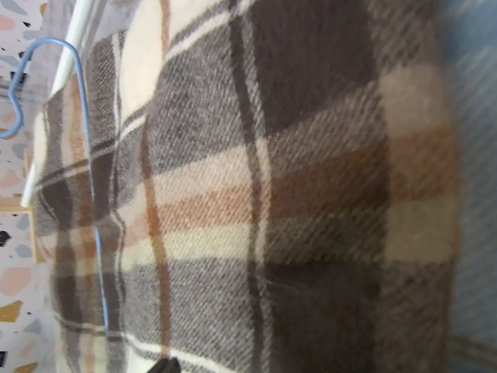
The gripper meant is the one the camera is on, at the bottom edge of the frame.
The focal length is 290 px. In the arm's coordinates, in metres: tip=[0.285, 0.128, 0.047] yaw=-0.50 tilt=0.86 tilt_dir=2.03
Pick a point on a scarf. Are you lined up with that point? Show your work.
Scarf: at (278, 219)
Going straight down, the gripper lands at: (285, 372)
Offset right in the image ≈ 0.001 m
Offset up in the image ≈ 0.047 m
Image right, in the arm's axes = (cos(yaw), sin(yaw)) = (cos(-0.50), sin(-0.50)) = (0.878, -0.479)
Image up, in the arm's axes = (-sin(yaw), cos(yaw)) = (0.479, 0.878)
Move = offset right × image right + offset up × image up = 0.001 × (0.878, -0.479) + 0.047 × (0.479, 0.878) = (0.023, 0.041) m
Target = tip + move = (0.285, 0.128) + (0.023, 0.041) = (0.308, 0.169) m
Length of the move = √(0.023² + 0.041²) = 0.047 m
Lined up (within 0.02 m)? 0.047 ≥ 0.02, so no
